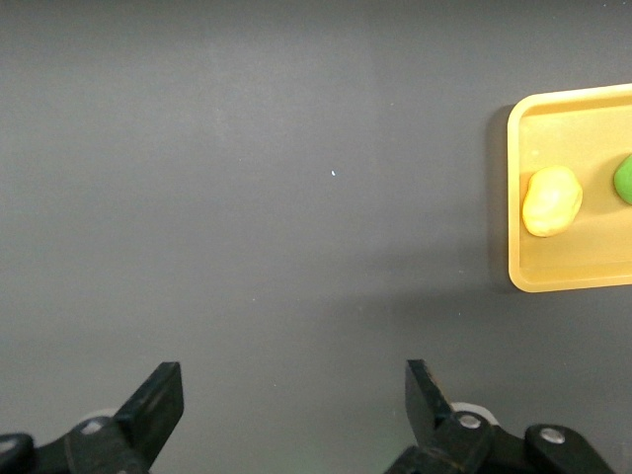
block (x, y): Not found.
